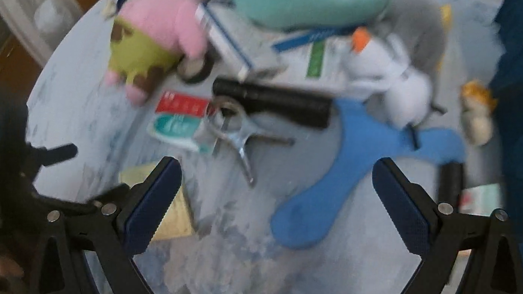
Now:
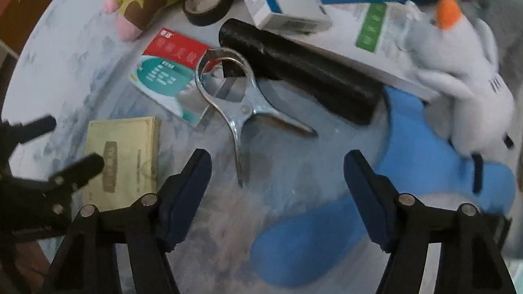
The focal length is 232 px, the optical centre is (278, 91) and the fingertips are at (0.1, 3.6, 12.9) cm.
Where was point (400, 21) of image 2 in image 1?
[337, 49]
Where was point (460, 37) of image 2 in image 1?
[372, 52]
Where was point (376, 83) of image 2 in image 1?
[325, 98]
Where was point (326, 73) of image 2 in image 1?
[291, 100]
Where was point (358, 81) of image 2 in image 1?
[312, 100]
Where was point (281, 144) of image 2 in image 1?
[272, 153]
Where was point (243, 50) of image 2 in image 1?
[232, 97]
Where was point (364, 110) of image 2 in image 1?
[322, 118]
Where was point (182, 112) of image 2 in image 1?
[199, 148]
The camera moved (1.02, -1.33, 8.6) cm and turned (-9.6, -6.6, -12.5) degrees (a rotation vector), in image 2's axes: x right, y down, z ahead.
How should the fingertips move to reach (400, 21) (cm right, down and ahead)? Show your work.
In image 1: (337, 49)
Lens distortion: too large to triangulate
Depth by eye ≈ 20.0 cm
Right of the camera ≈ 12.2 cm
Down from the camera ≈ -6.9 cm
Offset = (right, down, depth) - fingertips = (12.2, -6.9, 20.0) - (0.1, 3.6, 12.9) = (12.1, -10.5, 7.1) cm
Is that point where the fingertips would close? no
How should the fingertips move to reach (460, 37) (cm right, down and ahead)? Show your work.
In image 1: (372, 52)
Lens distortion: too large to triangulate
Depth by eye ≈ 11.8 cm
Right of the camera ≈ 12.3 cm
Down from the camera ≈ -3.7 cm
Offset = (right, down, depth) - fingertips = (12.3, -3.7, 11.8) - (0.1, 3.6, 12.9) = (12.2, -7.3, -1.1) cm
Is that point where the fingertips would close? no
